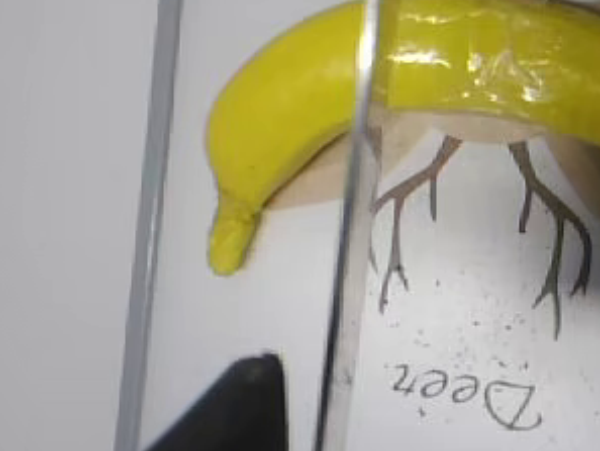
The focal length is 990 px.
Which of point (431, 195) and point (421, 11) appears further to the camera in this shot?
point (431, 195)

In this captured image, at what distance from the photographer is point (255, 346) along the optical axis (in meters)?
0.315

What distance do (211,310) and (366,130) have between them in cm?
8.2

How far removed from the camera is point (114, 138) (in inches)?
12.84

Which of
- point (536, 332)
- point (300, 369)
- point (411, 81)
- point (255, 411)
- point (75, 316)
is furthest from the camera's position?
point (75, 316)

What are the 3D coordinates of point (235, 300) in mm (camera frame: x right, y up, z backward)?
(-20, -23, -316)

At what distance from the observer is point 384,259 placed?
29.8 centimetres

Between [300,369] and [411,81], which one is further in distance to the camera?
[300,369]

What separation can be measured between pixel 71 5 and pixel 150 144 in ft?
0.170

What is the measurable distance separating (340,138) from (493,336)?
0.075 metres

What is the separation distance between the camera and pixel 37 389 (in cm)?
34.6

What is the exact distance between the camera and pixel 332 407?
309mm

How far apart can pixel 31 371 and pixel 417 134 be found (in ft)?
0.501

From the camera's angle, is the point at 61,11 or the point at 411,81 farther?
the point at 61,11

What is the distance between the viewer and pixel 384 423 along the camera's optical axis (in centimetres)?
30.4

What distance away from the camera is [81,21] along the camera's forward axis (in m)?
0.326

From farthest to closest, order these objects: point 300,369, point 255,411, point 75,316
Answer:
point 75,316, point 300,369, point 255,411

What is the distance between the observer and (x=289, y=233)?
307mm

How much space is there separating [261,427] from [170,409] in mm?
228

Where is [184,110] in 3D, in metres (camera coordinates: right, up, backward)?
(-0.036, 0.036, -0.316)

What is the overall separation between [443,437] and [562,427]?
3.6 cm

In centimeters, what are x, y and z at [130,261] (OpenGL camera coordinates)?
(-5.3, -1.1, -32.7)

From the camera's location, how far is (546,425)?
28.8 cm
